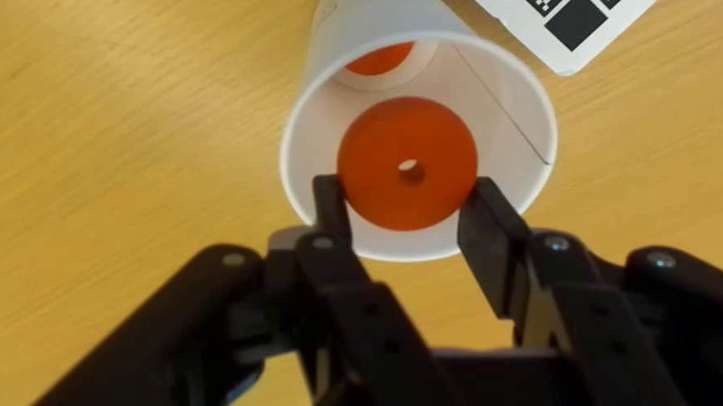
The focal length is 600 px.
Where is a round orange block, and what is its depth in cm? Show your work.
Pixel: (403, 134)
Opposite edges: (386, 101), (431, 226)
Apparent size = √((431 - 386)² + (226 - 101)²) = 133 px
True size ≈ 3.8 cm
Distance = focal length × true size / apparent size = 600 × 3.8 / 133 = 17.1 cm
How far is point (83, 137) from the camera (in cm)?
31.8
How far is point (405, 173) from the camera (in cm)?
16.7
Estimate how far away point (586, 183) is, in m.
0.337
